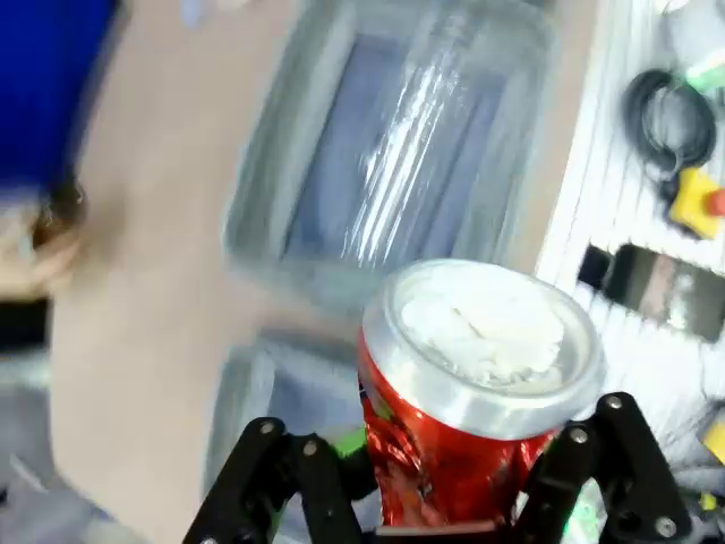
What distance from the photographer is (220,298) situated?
0.432 m

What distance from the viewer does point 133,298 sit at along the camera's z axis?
45.3 centimetres

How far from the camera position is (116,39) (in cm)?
44.3

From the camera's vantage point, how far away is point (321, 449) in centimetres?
10.2

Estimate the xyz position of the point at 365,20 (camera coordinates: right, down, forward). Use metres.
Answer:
(0.003, -0.257, 0.356)

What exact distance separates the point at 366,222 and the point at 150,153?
0.285 meters

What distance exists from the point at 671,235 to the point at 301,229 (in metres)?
0.499

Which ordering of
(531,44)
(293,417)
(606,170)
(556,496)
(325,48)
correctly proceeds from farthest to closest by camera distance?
(606,170), (293,417), (325,48), (531,44), (556,496)

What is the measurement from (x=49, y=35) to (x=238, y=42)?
0.915 ft

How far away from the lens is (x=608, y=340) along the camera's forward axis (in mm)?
490

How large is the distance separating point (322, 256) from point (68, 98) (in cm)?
44.6

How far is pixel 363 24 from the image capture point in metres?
0.359

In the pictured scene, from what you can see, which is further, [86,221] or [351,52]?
[86,221]

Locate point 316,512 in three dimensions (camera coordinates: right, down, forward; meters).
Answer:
(-0.010, 0.052, 0.081)

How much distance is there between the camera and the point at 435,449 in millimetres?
91

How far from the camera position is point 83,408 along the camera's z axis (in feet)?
1.583

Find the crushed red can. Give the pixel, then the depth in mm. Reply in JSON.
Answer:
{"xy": [476, 374], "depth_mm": 91}

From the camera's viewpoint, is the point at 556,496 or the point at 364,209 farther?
the point at 364,209
